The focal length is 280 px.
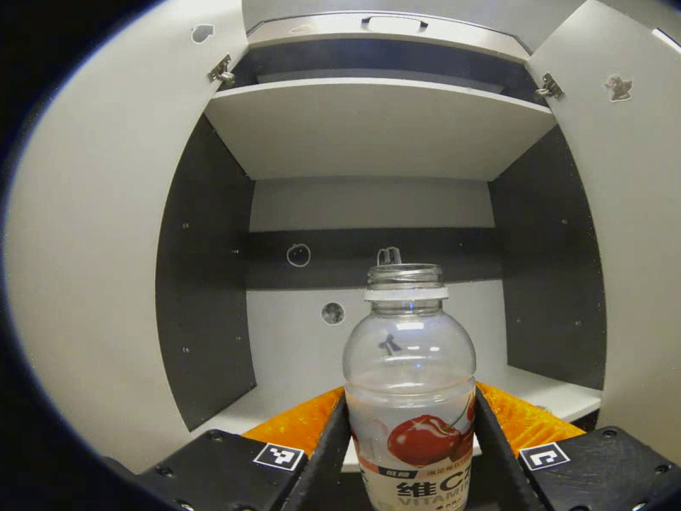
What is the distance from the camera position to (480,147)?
0.363m

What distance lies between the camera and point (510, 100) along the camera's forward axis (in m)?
0.251

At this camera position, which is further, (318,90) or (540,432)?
(318,90)

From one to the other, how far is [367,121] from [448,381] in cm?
35.6

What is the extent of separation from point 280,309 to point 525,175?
48.5 centimetres

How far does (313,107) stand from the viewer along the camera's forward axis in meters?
0.303

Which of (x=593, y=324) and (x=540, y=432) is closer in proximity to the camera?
(x=540, y=432)

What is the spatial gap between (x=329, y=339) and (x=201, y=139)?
0.390 meters

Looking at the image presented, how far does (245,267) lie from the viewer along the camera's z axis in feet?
1.524

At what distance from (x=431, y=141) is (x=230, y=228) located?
34.1cm

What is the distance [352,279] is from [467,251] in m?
0.217

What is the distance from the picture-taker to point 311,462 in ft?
0.229

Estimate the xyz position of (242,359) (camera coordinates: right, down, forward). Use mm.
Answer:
(-170, 186, 402)

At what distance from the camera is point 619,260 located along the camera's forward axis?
0.171m

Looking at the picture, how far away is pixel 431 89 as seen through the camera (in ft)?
0.843

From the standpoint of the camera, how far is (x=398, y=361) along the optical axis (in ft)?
0.319

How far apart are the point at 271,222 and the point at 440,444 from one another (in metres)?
0.457

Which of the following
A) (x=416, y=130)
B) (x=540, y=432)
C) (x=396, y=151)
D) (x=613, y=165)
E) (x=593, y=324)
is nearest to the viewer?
(x=540, y=432)

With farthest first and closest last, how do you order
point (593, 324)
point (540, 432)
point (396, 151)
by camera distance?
point (396, 151), point (593, 324), point (540, 432)

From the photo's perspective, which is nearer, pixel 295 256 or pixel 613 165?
pixel 613 165

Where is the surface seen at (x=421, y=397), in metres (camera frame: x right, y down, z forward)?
(0.027, 0.061, 0.087)

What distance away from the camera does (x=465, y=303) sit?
44.5 centimetres

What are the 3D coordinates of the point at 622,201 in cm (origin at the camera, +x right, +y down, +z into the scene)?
(27.8, -7.1, 16.2)
